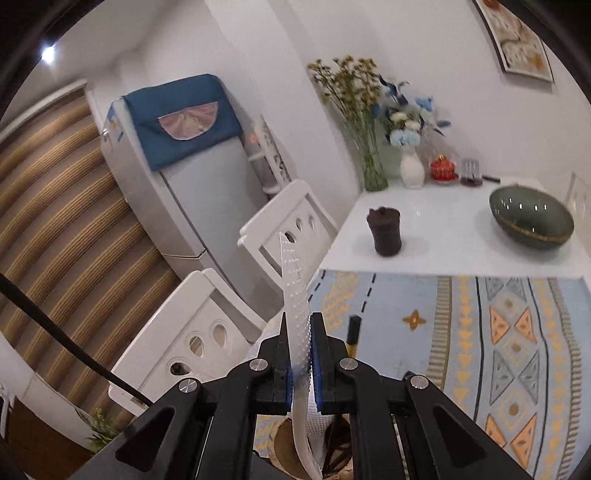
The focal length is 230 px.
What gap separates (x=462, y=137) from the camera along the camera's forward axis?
23.56 inches

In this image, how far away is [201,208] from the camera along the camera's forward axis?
93.7 centimetres

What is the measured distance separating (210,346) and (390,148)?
900 millimetres

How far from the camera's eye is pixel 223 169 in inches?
39.64

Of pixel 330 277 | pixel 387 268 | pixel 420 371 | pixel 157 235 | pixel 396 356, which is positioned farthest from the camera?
pixel 157 235

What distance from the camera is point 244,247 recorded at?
1.788 feet

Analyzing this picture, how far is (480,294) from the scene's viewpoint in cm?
33.0

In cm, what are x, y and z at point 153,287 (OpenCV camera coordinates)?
(-96.6, 17.1, 131.8)

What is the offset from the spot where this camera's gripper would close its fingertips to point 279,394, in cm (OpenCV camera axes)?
(-0.7, 1.1, -5.7)

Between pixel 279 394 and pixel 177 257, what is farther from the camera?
pixel 177 257

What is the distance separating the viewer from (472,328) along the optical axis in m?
0.29

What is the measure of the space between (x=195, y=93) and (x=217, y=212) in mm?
617

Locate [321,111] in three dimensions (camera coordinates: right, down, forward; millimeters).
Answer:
(85, -518, 657)

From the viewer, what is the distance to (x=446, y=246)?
18.44 inches

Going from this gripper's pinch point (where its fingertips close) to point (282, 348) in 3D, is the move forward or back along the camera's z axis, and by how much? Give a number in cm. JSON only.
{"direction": "back", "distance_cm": 3.4}

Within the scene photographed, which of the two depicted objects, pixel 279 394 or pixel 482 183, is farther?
pixel 482 183

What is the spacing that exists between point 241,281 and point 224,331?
66.0cm

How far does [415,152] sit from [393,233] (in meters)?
0.46

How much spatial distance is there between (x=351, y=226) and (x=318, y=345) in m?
0.65

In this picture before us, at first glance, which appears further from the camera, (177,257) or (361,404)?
(177,257)

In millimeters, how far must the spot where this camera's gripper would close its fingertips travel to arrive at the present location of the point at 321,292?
392

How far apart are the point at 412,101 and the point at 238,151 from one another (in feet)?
2.83

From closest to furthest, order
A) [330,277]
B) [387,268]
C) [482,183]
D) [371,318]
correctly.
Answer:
1. [371,318]
2. [387,268]
3. [330,277]
4. [482,183]

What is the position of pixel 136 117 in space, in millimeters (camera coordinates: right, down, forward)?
(-634, -573, 597)

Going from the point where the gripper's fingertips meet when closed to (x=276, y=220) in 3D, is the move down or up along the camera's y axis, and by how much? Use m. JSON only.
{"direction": "up", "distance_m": 0.153}

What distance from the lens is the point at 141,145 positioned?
64.9cm

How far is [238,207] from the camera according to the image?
1098 millimetres
